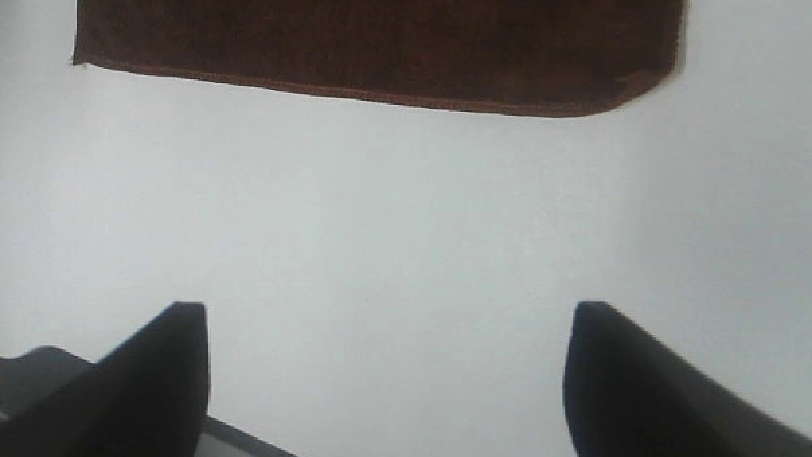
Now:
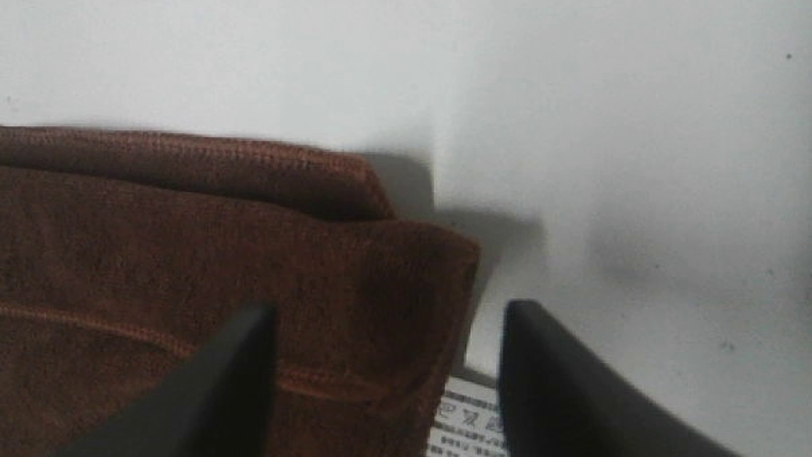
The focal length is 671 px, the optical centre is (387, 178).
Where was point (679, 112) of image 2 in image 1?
out of view
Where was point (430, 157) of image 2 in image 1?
out of view
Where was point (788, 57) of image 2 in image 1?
out of view
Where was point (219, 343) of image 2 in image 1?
on the gripper
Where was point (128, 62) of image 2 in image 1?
out of view
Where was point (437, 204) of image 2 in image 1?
out of view
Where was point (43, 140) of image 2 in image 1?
out of view
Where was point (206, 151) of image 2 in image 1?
out of view
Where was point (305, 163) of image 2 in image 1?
out of view
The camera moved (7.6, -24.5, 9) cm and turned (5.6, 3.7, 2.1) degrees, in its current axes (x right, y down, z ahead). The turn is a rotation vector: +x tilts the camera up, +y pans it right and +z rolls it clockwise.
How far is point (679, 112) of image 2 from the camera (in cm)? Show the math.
Match in image 1: out of view, so can't triangulate
Depth: about 14.1 cm
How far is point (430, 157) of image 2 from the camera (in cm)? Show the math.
Match in image 1: out of view, so can't triangulate
Depth: about 16.4 cm
